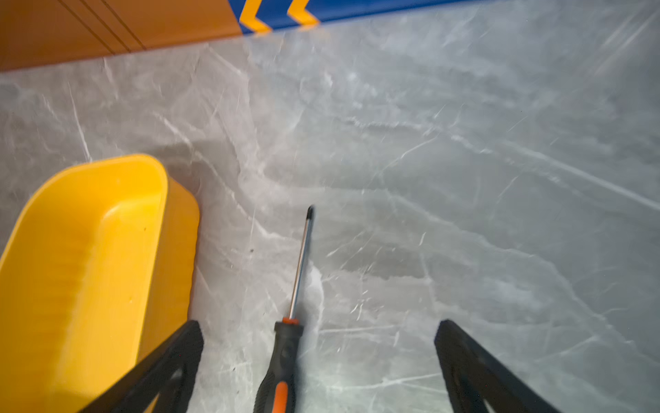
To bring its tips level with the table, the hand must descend 4.8 inches.
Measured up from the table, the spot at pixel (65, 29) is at 1.2 inches.
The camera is 8.9 inches above the table.
